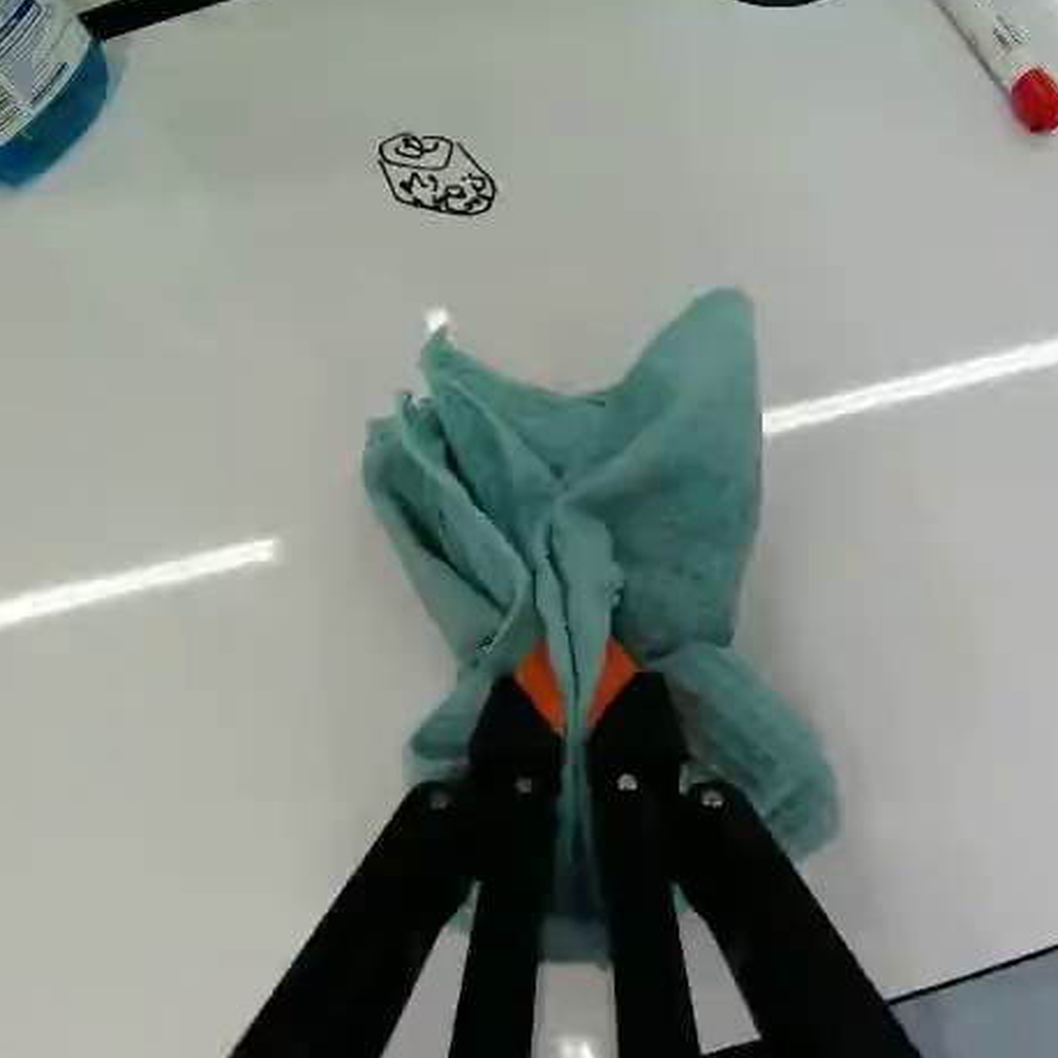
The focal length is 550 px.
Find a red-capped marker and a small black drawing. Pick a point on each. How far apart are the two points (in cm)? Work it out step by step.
Red-capped marker: pixel (999, 45), depth ≈ 27.1 cm
Small black drawing: pixel (435, 174), depth ≈ 28.9 cm
Difference in the image plane ≈ 30.0 cm
Depth difference = 28.9 - 27.1 = 1.8 cm
Distance = sqrt(difference in the image plane^2 + depth difference^2) = sqrt(30.0^2 + 1.8^2) = 30.1 cm
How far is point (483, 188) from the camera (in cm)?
28.4
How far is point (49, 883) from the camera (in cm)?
20.9
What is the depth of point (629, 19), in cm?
30.9
